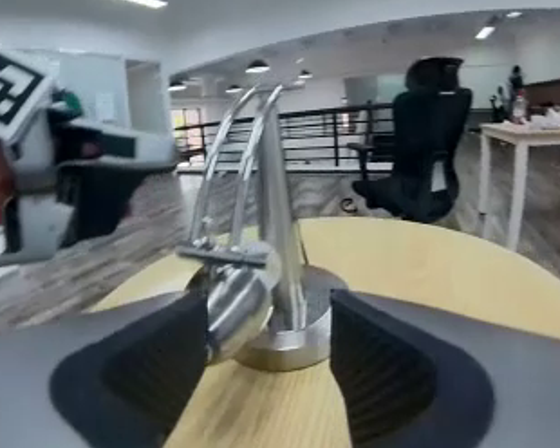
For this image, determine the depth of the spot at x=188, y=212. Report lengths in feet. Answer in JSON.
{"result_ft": 9.9}
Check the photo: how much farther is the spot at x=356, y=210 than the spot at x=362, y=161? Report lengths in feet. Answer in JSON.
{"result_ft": 3.2}
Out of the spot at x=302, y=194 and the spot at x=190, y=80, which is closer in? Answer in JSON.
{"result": "spot at x=302, y=194"}
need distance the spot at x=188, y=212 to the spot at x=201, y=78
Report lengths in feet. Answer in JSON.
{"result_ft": 11.9}
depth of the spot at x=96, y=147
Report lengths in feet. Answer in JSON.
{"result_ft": 0.6}
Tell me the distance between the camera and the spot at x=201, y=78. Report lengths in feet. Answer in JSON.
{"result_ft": 16.6}
